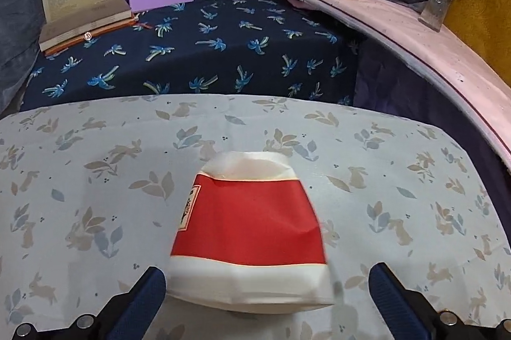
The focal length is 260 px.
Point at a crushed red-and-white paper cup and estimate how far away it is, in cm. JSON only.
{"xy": [250, 242], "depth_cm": 11.7}
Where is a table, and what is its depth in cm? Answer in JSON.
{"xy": [56, 180], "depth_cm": 15.8}
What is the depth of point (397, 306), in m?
0.079
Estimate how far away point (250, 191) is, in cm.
13.1
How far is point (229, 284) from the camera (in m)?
0.104
